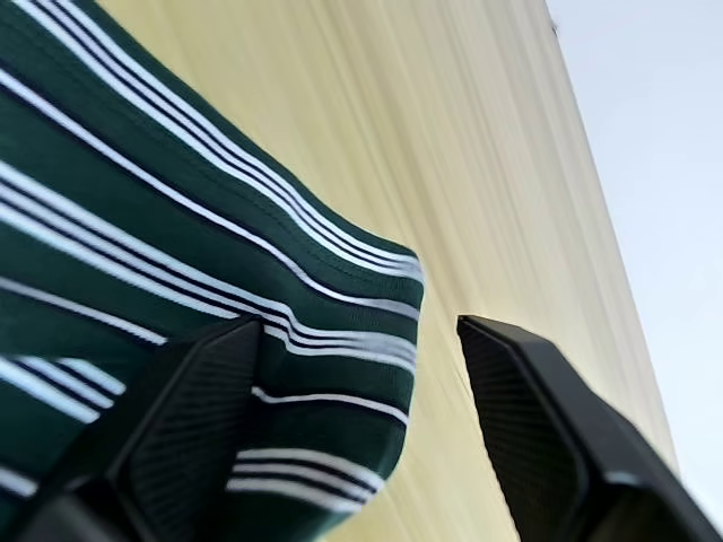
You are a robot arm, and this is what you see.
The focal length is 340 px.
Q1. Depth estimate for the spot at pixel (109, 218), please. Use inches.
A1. It's roughly 2.8 inches from the lens.

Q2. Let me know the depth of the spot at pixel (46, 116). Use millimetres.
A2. About 66 millimetres from the camera.

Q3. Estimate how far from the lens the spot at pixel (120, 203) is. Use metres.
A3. I'd say 0.074 metres.

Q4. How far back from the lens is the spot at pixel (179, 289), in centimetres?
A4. Looks like 8.2 centimetres.

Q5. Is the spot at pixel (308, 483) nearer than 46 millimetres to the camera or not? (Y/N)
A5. N

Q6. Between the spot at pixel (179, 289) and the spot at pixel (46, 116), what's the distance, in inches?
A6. Estimated: 1.6 inches.

